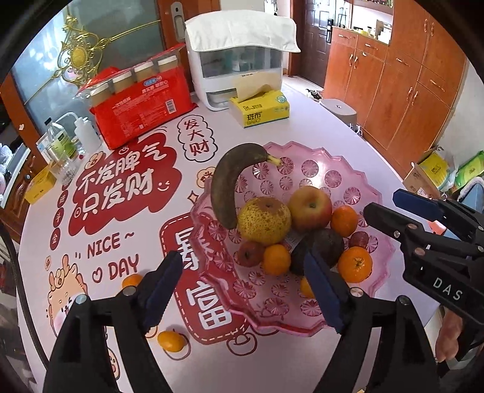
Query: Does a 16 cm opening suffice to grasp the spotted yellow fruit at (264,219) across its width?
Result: Yes
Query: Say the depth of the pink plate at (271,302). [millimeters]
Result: 189 mm
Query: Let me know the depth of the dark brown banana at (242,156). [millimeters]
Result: 248 mm
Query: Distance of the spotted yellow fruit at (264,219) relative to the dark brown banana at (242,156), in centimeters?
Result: 9.1 cm
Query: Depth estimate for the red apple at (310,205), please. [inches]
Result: 9.6 in
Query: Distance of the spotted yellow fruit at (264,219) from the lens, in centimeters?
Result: 22.3 cm
